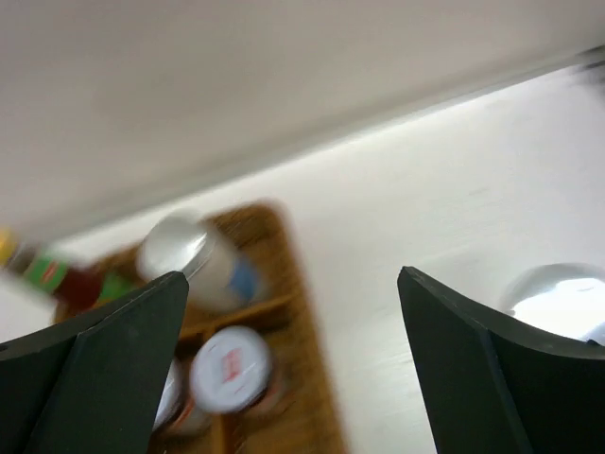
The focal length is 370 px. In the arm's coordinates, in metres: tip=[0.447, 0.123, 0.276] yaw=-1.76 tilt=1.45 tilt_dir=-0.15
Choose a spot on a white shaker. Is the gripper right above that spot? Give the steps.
White shaker: at (225, 284)
Where the gripper would land: (373, 387)
Error right in the picture ≈ -0.111 m
Error up in the picture ≈ 0.076 m
Picture right, in the arm's axes = (cos(yaw), sin(yaw)) = (cos(-1.76), sin(-1.76)) = (-0.188, -0.982)
Picture up, in the arm's axes = (-sin(yaw), cos(yaw)) = (0.982, -0.188)
Move = error right · picture right + error up · picture up = -0.111 · (-0.188, -0.982) + 0.076 · (0.982, -0.188) = (0.095, 0.095) m
Goal = tip + move = (0.447, 0.123) + (0.095, 0.095) = (0.542, 0.218) m
Length of the move = √(0.095² + 0.095²) = 0.134 m
Lined up (within 0.02 m)? 0.134 ≥ 0.02, so no
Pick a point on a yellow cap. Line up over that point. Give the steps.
Yellow cap: at (9, 241)
Where the gripper would land: (373, 387)
Error right in the picture ≈ -0.265 m
Error up in the picture ≈ 0.094 m
Picture right, in the arm's axes = (cos(yaw), sin(yaw)) = (cos(-1.76), sin(-1.76)) = (-0.188, -0.982)
Picture up, in the arm's axes = (-sin(yaw), cos(yaw)) = (0.982, -0.188)
Move = error right · picture right + error up · picture up = -0.265 · (-0.188, -0.982) + 0.094 · (0.982, -0.188) = (0.142, 0.243) m
Goal = tip + move = (0.447, 0.123) + (0.142, 0.243) = (0.589, 0.366) m
Length of the move = √(0.142² + 0.243²) = 0.281 m
Lined up before moving (within 0.02 m)? 0.281 ≥ 0.02, so no
